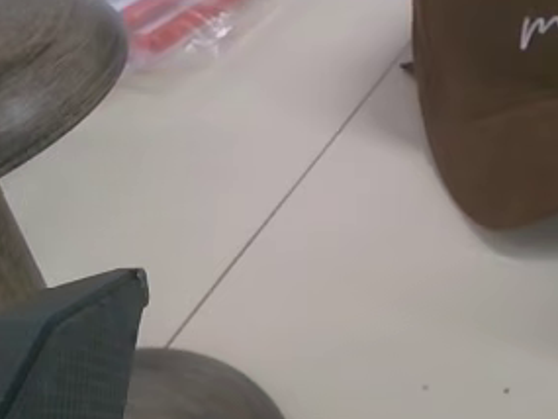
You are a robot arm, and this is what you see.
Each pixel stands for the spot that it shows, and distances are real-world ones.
The distance from the spot at (14, 390) to the spot at (527, 186) is 0.350 m.
Looking through the camera, the spot at (465, 318) is about 0.353 m away.
Looking at the spot at (14, 390) and the spot at (185, 94), the one further back is the spot at (185, 94).
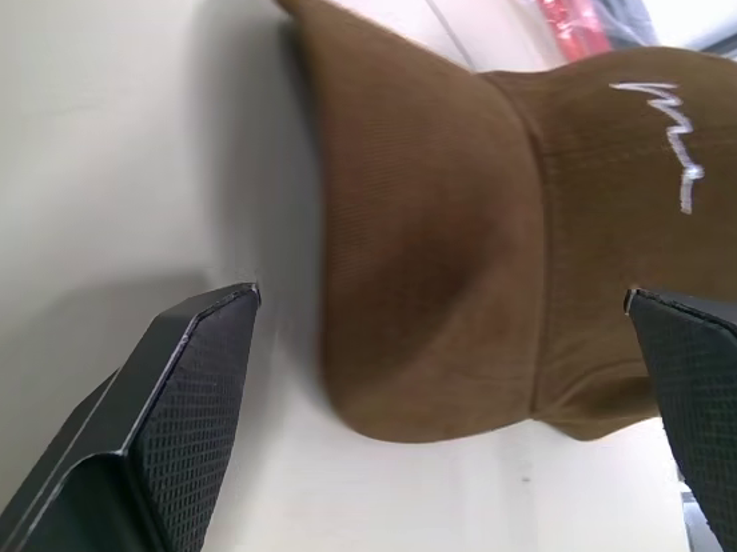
The distance from the spot at (574, 259) to the spot at (717, 343) is 0.093 m.
Looking through the camera, the spot at (283, 296) is about 0.123 m away.
Looking at the spot at (717, 343) and the spot at (613, 218), the one further back is the spot at (613, 218).
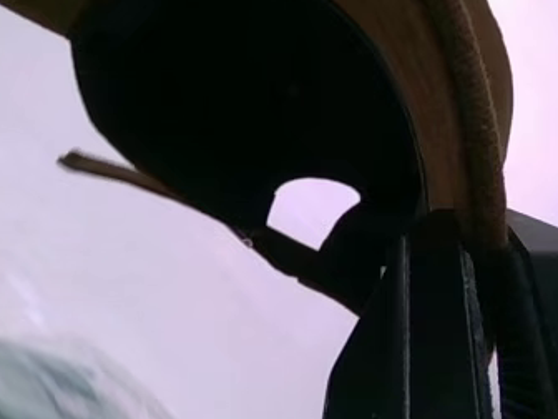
The distance from the spot at (505, 288) to the spot at (464, 77) is 0.026 m.
Looking through the camera, the spot at (45, 20) is about 0.171 m away.
